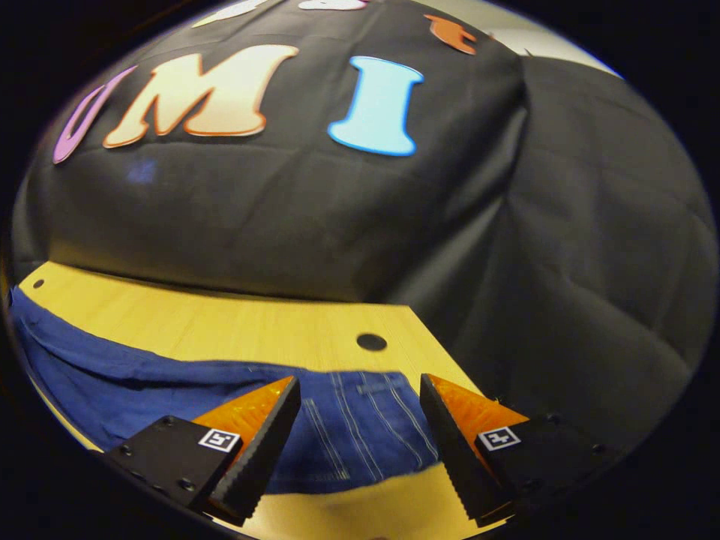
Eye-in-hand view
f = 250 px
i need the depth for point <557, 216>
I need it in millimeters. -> 455 millimeters
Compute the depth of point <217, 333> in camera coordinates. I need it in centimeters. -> 32.2 centimeters
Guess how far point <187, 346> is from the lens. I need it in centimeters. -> 27.0 centimeters
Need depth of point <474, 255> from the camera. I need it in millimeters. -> 575 millimeters
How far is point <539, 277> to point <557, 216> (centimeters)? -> 19.7 centimeters
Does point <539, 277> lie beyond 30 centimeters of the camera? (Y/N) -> Y
